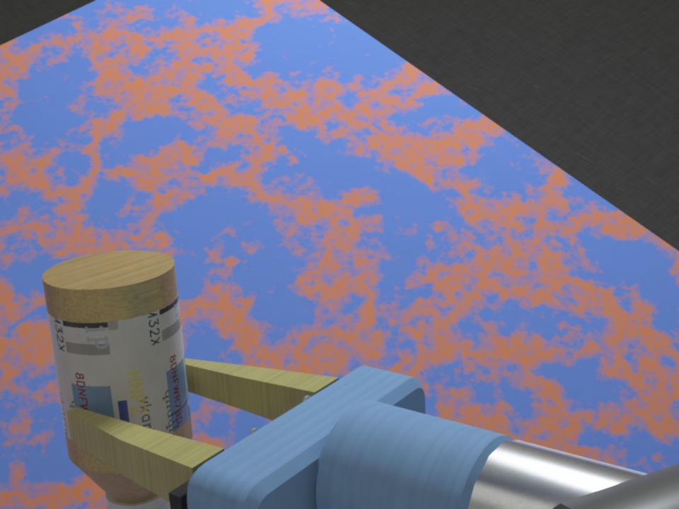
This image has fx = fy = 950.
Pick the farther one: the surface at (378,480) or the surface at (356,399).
The surface at (356,399).

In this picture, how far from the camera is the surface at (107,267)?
Roughly 42.8 cm.

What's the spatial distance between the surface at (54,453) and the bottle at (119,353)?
Roughly 24.1 cm.

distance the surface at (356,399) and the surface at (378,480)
Roughly 6.0 cm.

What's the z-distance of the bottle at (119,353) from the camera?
Roughly 40.8 cm.

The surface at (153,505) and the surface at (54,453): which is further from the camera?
The surface at (54,453).

